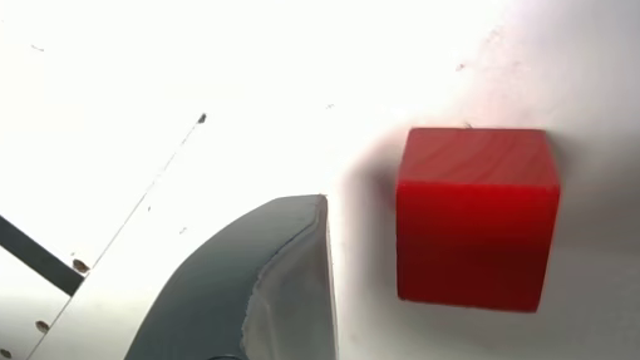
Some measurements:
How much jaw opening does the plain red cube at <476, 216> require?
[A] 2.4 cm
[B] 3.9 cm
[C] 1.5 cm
B
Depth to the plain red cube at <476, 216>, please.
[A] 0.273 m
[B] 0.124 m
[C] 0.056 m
B
